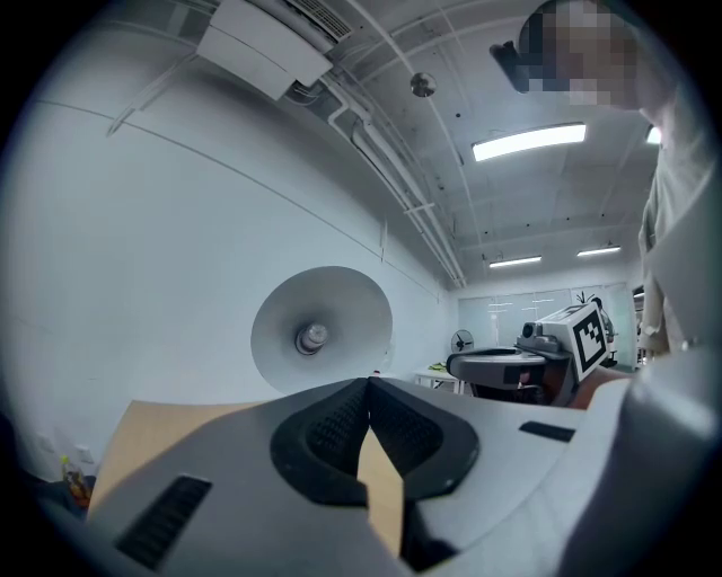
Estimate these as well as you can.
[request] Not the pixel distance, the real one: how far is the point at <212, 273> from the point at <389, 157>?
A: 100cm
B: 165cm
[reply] B
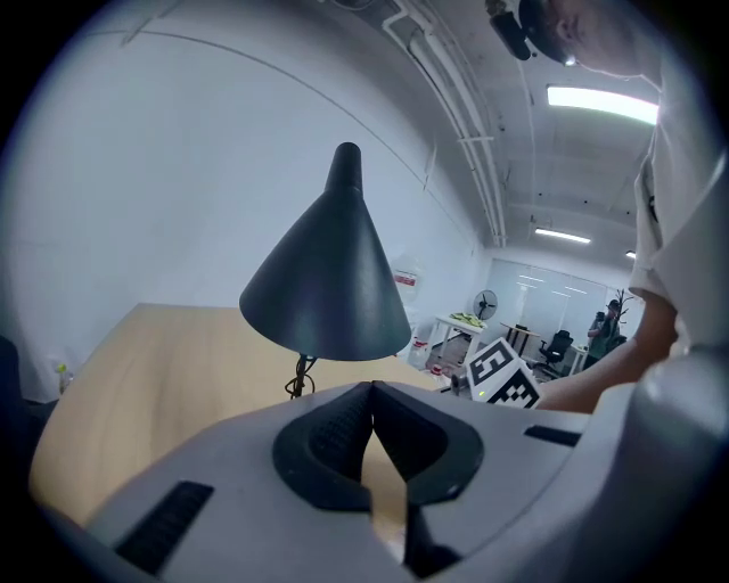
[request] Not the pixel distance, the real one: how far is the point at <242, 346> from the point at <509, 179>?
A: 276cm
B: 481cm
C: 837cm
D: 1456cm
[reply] B
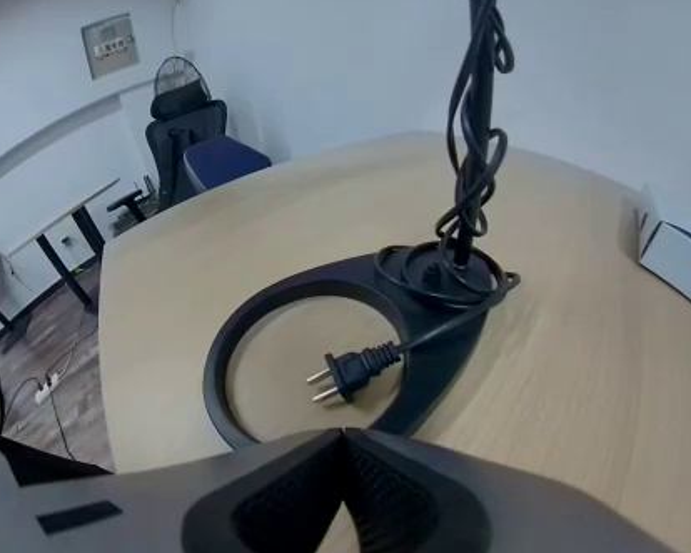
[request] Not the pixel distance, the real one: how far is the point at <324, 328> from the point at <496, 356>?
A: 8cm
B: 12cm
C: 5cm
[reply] B
